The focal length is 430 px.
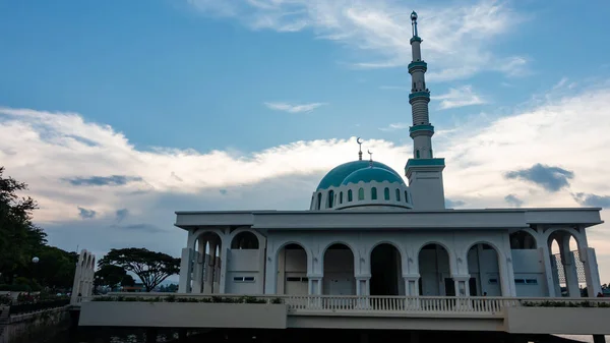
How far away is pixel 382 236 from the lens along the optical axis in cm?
2389

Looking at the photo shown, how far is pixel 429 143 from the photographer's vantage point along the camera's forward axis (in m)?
34.8

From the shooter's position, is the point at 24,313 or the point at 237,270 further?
the point at 237,270

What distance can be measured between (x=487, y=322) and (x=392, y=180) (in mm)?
13124

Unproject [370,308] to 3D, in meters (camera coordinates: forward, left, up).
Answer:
(19.03, -2.89, -6.04)

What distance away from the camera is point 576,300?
18.0m

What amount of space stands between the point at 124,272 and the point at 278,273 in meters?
36.6

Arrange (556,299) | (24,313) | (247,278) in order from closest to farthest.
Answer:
(556,299), (24,313), (247,278)

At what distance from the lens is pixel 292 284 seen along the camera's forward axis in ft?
88.1

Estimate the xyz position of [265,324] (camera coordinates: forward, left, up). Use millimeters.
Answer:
(18188, 1646, -6414)

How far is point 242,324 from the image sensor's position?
18375 mm

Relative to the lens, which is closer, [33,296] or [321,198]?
[33,296]

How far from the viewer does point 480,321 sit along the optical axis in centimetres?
1823

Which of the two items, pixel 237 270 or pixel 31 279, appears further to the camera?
pixel 31 279

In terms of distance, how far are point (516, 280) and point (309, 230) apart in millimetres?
12641

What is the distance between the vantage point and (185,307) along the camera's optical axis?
61.3 feet

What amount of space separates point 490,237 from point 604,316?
680 cm

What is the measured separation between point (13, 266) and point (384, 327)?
3068 cm

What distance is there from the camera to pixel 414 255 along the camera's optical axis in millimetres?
23281

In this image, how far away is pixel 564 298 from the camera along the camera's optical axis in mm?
18047

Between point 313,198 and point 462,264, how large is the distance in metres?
15.4

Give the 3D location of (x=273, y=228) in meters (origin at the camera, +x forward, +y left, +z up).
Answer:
(24.08, 1.73, -3.17)

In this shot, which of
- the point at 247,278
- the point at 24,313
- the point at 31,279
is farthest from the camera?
the point at 31,279
